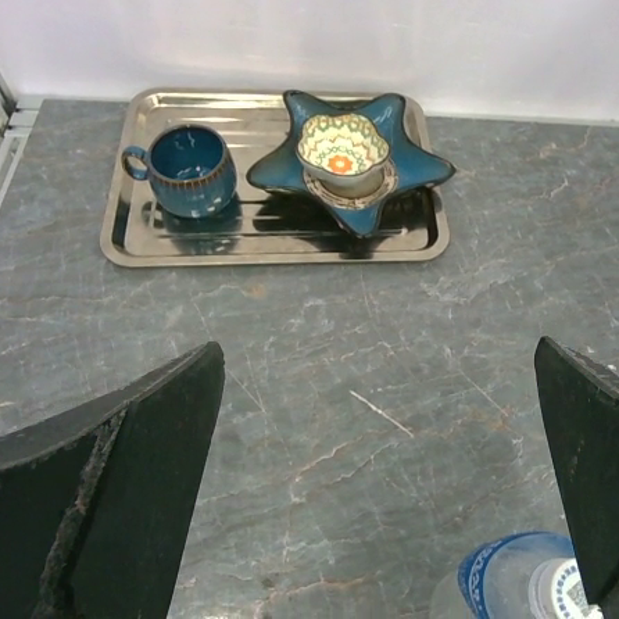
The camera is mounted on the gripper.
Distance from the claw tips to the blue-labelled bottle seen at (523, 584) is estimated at 6.2 inches.
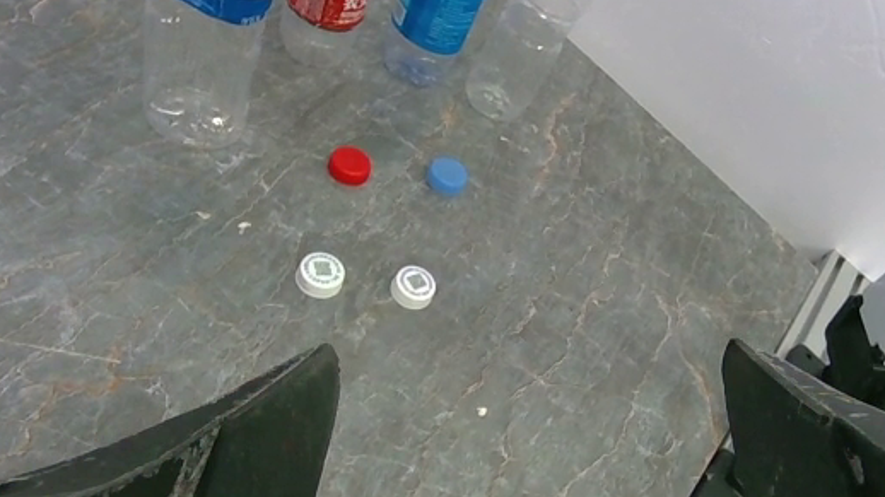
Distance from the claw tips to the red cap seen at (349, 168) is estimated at 15.8 inches.
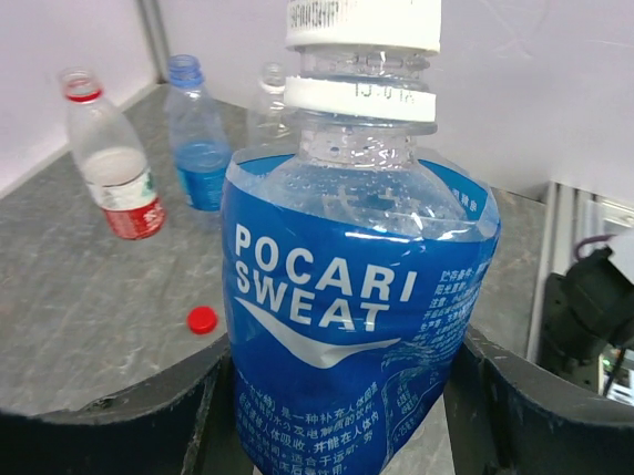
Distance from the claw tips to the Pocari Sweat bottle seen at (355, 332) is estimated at 2.8 inches.
